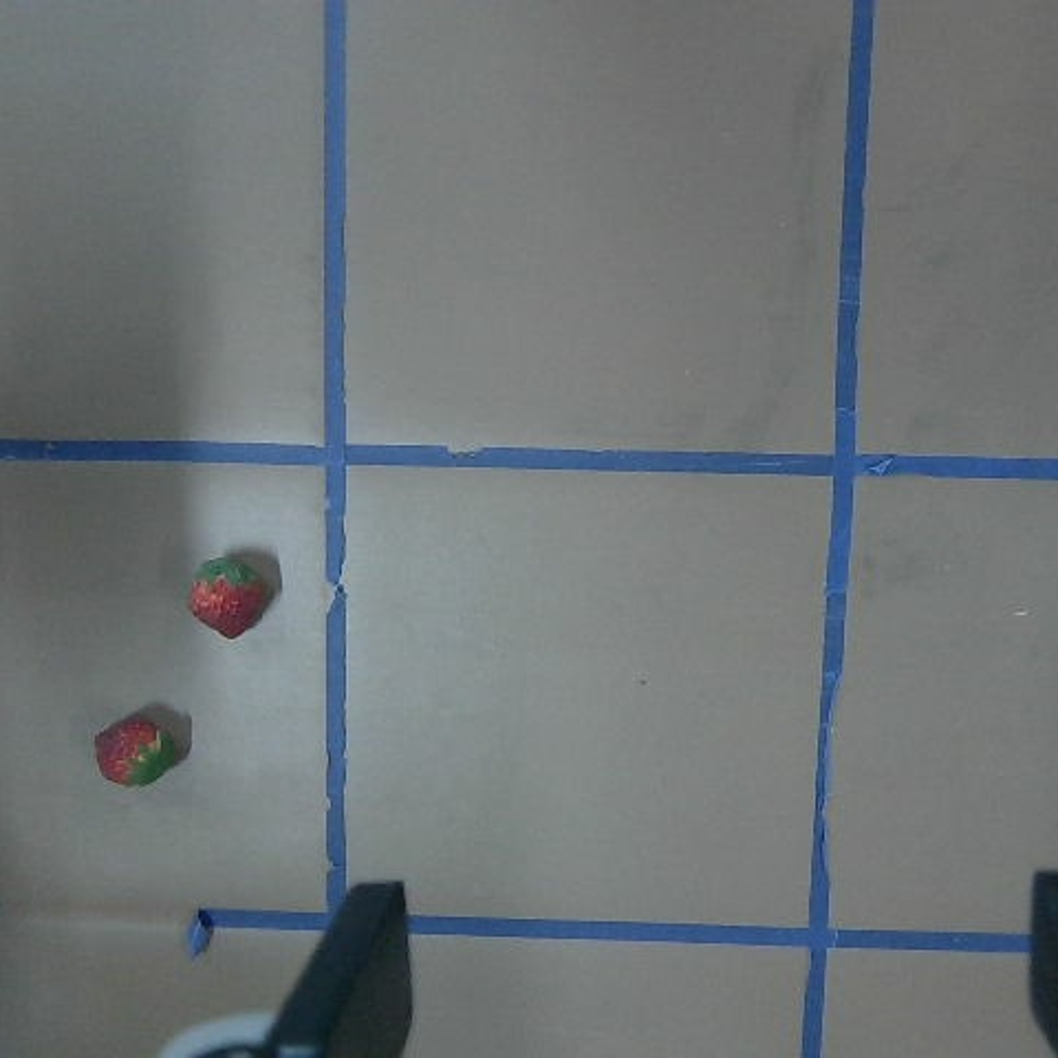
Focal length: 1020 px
How wide is the strawberry at <228, 600>, so I know how far to open the claw (millimetres)? No need to be exact. Digits only. 34
Distance of the strawberry at <228, 600> from the lens (millimetres)? No need to be exact. Digits only. 470
